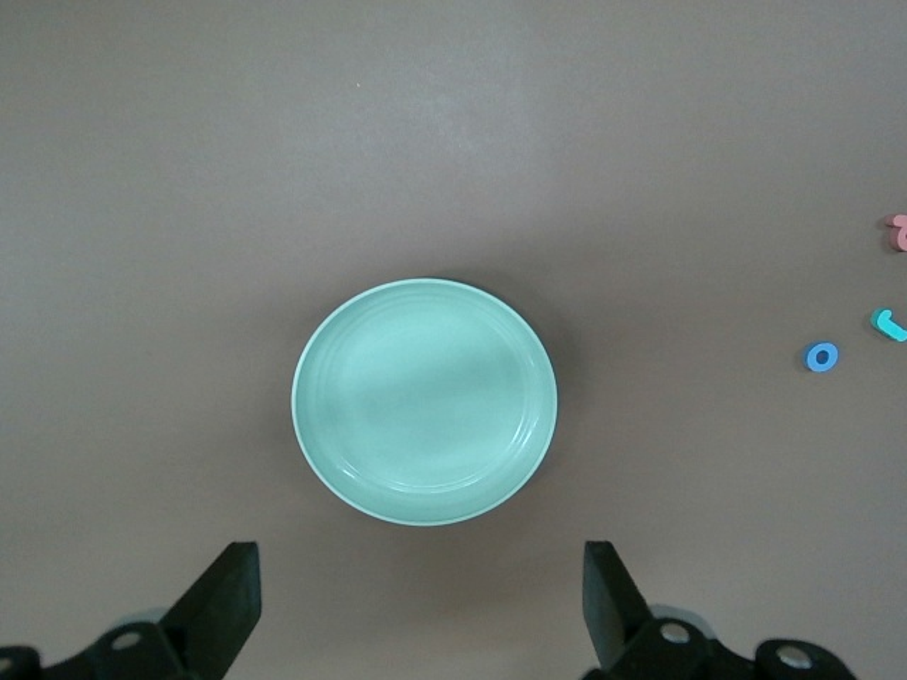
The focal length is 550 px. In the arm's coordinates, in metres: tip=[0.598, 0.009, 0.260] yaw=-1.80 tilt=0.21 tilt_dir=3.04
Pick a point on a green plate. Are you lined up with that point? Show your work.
Green plate: pixel (427, 390)
Where the gripper would land: (433, 327)
Offset right in the image ≈ -0.007 m
Offset up in the image ≈ -0.051 m
Image right, in the arm's axes = (cos(yaw), sin(yaw)) = (cos(-1.80), sin(-1.80)) = (-0.227, -0.974)
Image up, in the arm's axes = (-sin(yaw), cos(yaw)) = (0.974, -0.227)
Move = offset right · image right + offset up · image up = -0.007 · (-0.227, -0.974) + (-0.051) · (0.974, -0.227) = (-0.048, 0.018) m
New position = tip + move = (0.598, 0.009) + (-0.048, 0.018) = (0.550, 0.027) m
Distance to move = √((-0.048)² + 0.018²) = 0.051 m
Lined up (within 0.02 m)? 0.051 ≥ 0.02, so no
